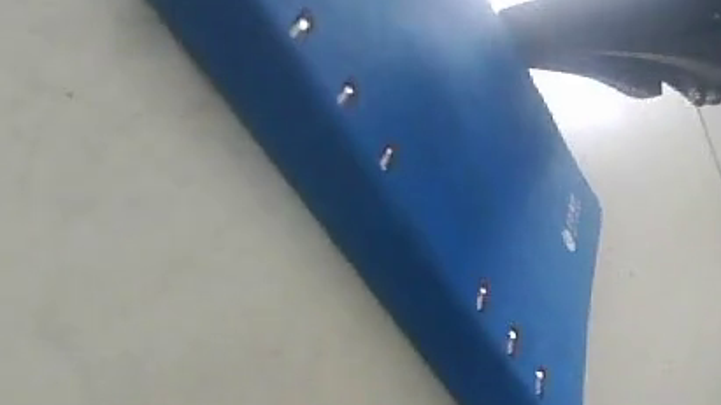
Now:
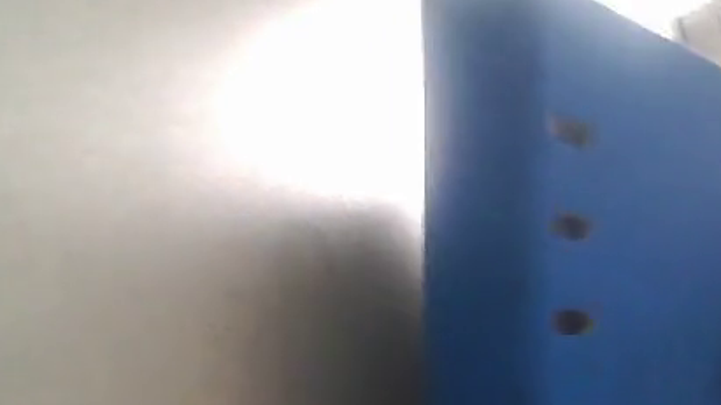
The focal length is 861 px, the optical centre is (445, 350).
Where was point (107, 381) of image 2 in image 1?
out of view
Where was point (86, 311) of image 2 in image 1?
out of view
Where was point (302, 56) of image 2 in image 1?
out of view
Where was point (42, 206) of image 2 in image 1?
out of view
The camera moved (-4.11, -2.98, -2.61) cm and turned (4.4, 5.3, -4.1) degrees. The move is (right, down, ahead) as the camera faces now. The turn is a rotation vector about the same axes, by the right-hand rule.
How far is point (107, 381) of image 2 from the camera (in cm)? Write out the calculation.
In image 1: out of view, so can't triangulate
Depth ≈ 15.4 cm
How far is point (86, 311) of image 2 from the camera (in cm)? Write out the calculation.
In image 1: out of view, so can't triangulate
Depth ≈ 15.3 cm
